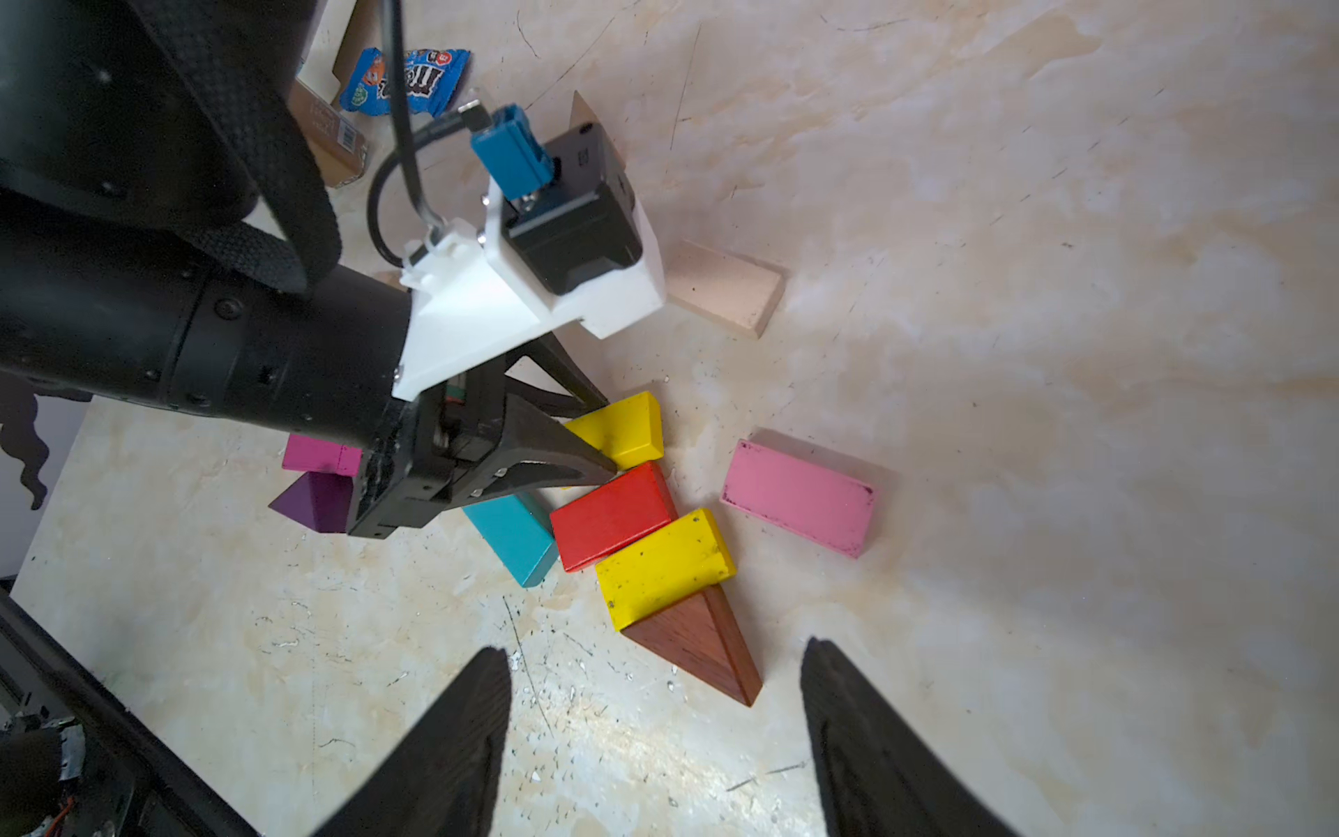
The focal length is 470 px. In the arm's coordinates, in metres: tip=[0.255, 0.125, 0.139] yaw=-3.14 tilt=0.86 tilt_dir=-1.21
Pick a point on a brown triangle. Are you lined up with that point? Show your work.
Brown triangle: pixel (690, 635)
Going straight down, the gripper lands at: (765, 616)
Gap right in the image ≈ -0.025 m
Gap up in the image ≈ -0.005 m
Image right, in the arm's axes = (cos(yaw), sin(yaw)) = (cos(-3.14), sin(-3.14)) = (-1.000, -0.002)
Image up, in the arm's axes = (-sin(yaw), cos(yaw)) = (0.002, -1.000)
Move = gap right × image right + gap up × image up = -0.025 × (-1.000, -0.002) + (-0.005) × (0.002, -1.000) = (0.025, 0.005) m
Target = tip + move = (0.255, 0.125) + (0.025, 0.005) = (0.280, 0.130) m
Length of the move = √(0.025² + 0.005²) = 0.025 m
Lined up (within 0.02 m)? 0.025 ≥ 0.02, so no
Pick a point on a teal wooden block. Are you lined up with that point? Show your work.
Teal wooden block: pixel (509, 521)
Going straight down, the gripper lands at: (765, 616)
Gap right in the image ≈ -0.131 m
Gap up in the image ≈ 0.041 m
Image right, in the arm's axes = (cos(yaw), sin(yaw)) = (cos(-3.14), sin(-3.14)) = (-1.000, -0.002)
Image up, in the arm's axes = (-sin(yaw), cos(yaw)) = (0.002, -1.000)
Move = gap right × image right + gap up × image up = -0.131 × (-1.000, -0.002) + 0.041 × (0.002, -1.000) = (0.131, -0.041) m
Target = tip + move = (0.255, 0.125) + (0.131, -0.041) = (0.386, 0.084) m
Length of the move = √(0.131² + (-0.041)²) = 0.137 m
Lined up (within 0.02 m)? 0.137 ≥ 0.02, so no
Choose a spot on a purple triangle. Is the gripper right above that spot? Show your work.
Purple triangle: pixel (314, 501)
Going straight down, the gripper lands at: (765, 616)
Gap right in the image ≈ -0.271 m
Gap up in the image ≈ 0.054 m
Image right, in the arm's axes = (cos(yaw), sin(yaw)) = (cos(-3.14), sin(-3.14)) = (-1.000, -0.002)
Image up, in the arm's axes = (-sin(yaw), cos(yaw)) = (0.002, -1.000)
Move = gap right × image right + gap up × image up = -0.271 × (-1.000, -0.002) + 0.054 × (0.002, -1.000) = (0.271, -0.053) m
Target = tip + move = (0.255, 0.125) + (0.271, -0.053) = (0.526, 0.072) m
Length of the move = √(0.271² + (-0.053)²) = 0.276 m
Lined up (within 0.02 m)? 0.276 ≥ 0.02, so no
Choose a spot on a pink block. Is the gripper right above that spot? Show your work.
Pink block: pixel (806, 498)
Going straight down, the gripper lands at: (765, 616)
Gap right in the image ≈ 0.024 m
Gap up in the image ≈ 0.046 m
Image right, in the arm's axes = (cos(yaw), sin(yaw)) = (cos(-3.14), sin(-3.14)) = (-1.000, -0.002)
Image up, in the arm's axes = (-sin(yaw), cos(yaw)) = (0.002, -1.000)
Move = gap right × image right + gap up × image up = 0.024 × (-1.000, -0.002) + 0.046 × (0.002, -1.000) = (-0.024, -0.046) m
Target = tip + move = (0.255, 0.125) + (-0.024, -0.046) = (0.231, 0.079) m
Length of the move = √((-0.024)² + (-0.046)²) = 0.052 m
Lined up (within 0.02 m)? 0.052 ≥ 0.02, so no
